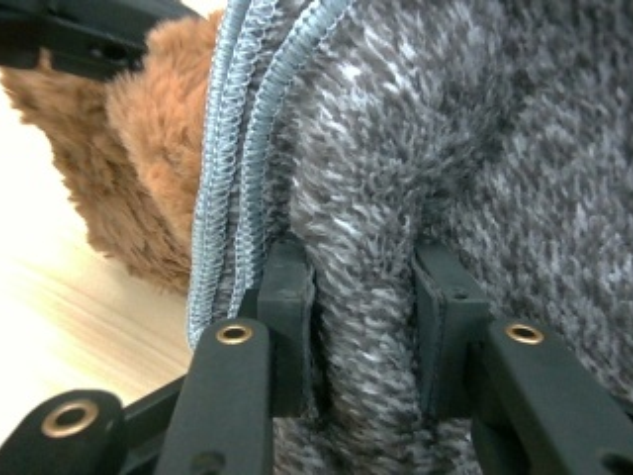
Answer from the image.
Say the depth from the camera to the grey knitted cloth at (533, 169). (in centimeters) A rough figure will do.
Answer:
Around 9 centimeters.
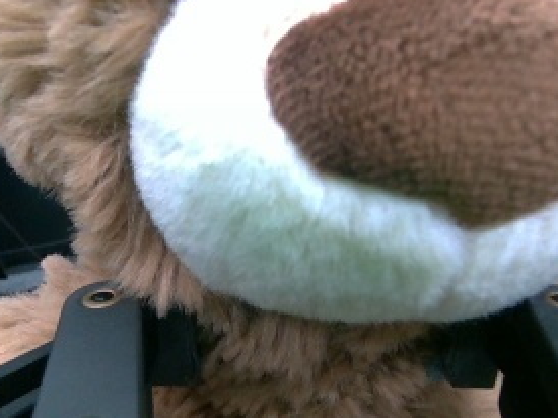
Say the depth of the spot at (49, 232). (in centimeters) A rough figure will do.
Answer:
Around 163 centimeters.
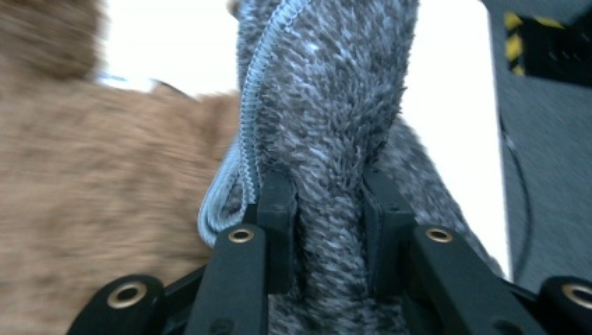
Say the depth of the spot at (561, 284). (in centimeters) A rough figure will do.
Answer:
Around 6 centimeters.
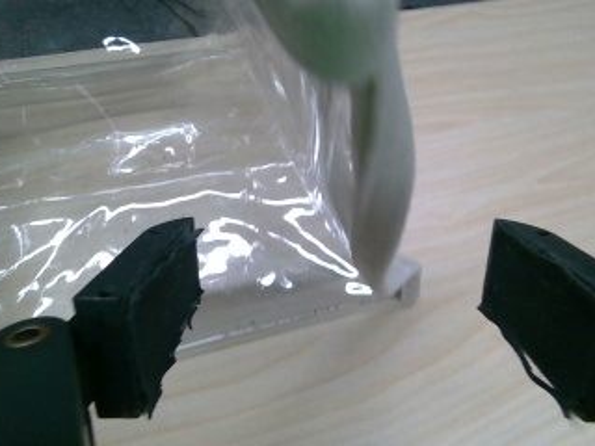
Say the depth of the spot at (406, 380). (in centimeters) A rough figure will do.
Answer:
Around 20 centimeters.
